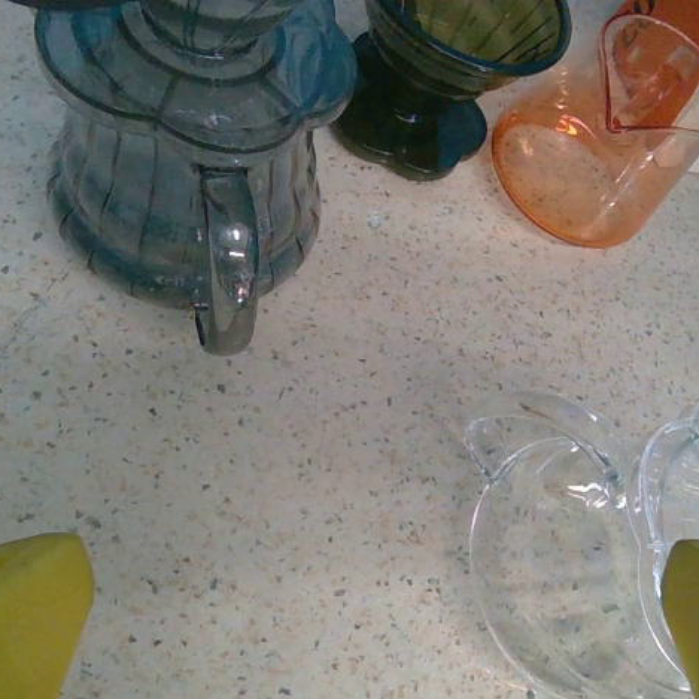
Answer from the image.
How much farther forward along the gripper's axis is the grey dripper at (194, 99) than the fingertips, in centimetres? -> 10.9 cm
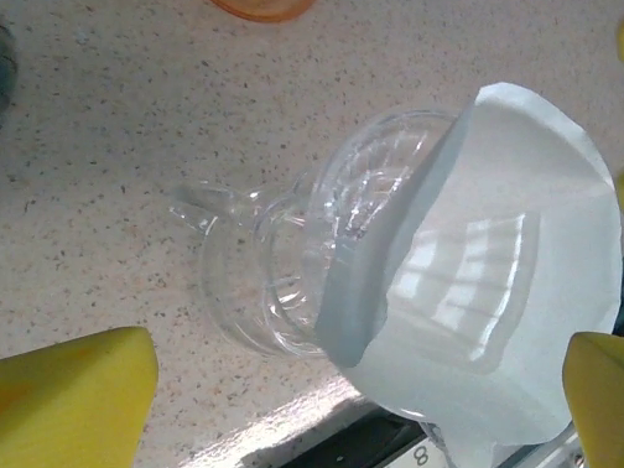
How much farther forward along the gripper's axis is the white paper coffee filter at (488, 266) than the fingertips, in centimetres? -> 8.3 cm
